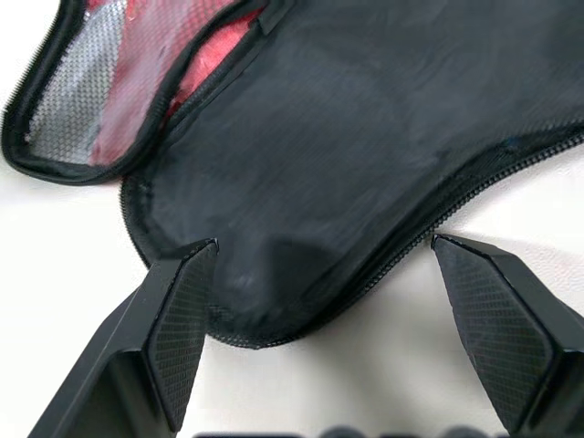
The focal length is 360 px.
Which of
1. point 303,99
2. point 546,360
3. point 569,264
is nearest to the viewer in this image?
point 546,360

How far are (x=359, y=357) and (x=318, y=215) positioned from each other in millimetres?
45

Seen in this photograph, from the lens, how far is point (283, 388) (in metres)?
0.10

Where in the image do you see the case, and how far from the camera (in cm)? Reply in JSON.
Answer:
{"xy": [365, 155], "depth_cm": 12.0}

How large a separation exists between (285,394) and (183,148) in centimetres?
10.3

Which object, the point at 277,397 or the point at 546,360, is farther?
the point at 277,397

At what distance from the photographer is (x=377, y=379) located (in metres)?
0.10

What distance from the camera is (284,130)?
0.436 feet

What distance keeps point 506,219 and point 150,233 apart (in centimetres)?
12.0

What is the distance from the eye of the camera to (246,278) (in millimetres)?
123

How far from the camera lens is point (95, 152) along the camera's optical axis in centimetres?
17.3

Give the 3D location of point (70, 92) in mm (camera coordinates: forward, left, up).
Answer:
(189, 114, 67)

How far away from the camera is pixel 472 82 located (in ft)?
0.39

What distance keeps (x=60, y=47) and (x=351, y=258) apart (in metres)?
0.20

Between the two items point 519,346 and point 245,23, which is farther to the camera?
point 245,23

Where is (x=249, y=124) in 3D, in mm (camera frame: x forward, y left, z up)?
(141, 14, 37)

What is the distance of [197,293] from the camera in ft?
0.28

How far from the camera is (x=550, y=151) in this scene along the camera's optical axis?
4.03 inches
